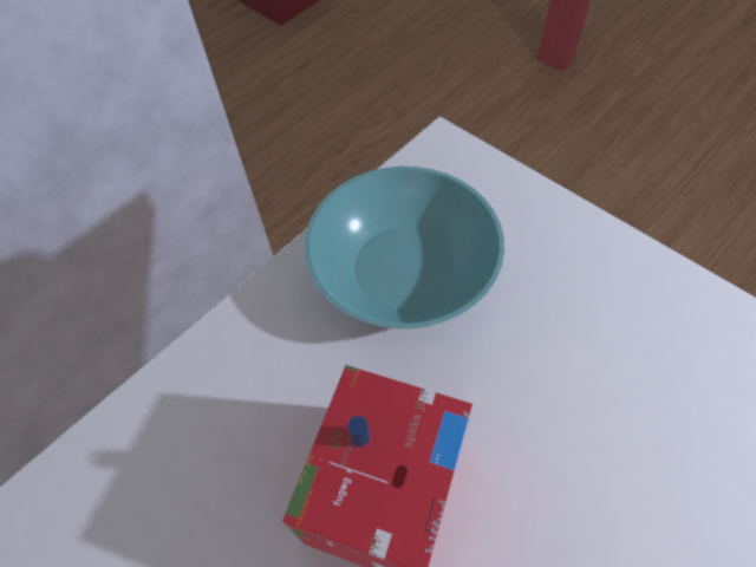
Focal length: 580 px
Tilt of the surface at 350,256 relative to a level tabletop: 33 degrees
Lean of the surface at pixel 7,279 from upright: 0 degrees
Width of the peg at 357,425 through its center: 0.3 inches
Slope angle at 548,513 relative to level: 0 degrees
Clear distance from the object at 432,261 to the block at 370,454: 1.5 inches
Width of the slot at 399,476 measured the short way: 0.2 inches
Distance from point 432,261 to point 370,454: 6.1 inches
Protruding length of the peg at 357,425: 0.6 inches
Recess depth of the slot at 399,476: 0.2 inches
